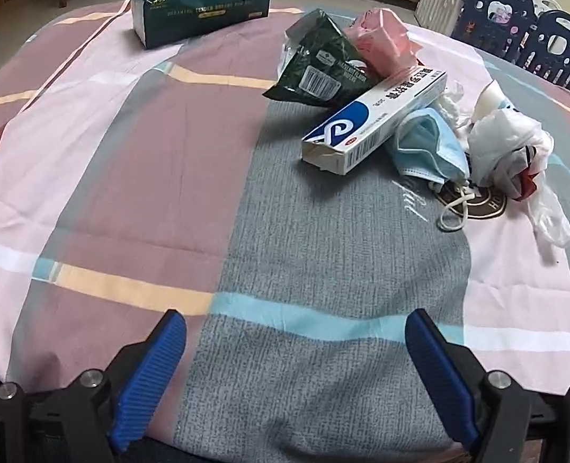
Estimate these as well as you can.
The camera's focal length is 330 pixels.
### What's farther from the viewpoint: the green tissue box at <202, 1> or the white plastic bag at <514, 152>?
The green tissue box, by depth.

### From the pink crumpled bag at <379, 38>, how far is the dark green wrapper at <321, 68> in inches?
That's roughly 2.1 inches.

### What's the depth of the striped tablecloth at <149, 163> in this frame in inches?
Depth: 8.5 inches.

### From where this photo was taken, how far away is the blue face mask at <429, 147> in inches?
It's roughly 8.3 inches from the lens.

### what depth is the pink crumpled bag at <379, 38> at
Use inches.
It's about 8.1 inches away.

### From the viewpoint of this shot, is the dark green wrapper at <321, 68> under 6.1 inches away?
no

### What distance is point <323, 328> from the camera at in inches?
6.5 inches.

